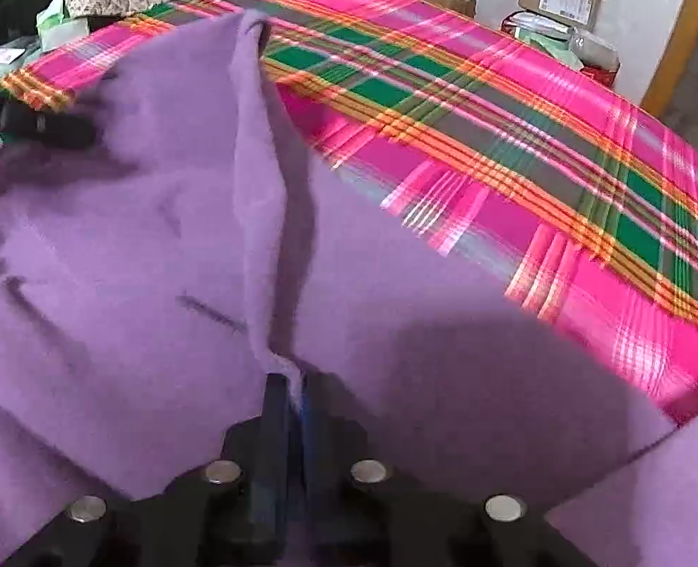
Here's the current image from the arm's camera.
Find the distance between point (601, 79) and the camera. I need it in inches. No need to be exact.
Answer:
32
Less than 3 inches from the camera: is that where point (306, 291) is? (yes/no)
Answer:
No.
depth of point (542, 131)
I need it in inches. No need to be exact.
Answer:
12
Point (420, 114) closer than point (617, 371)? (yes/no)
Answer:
No.
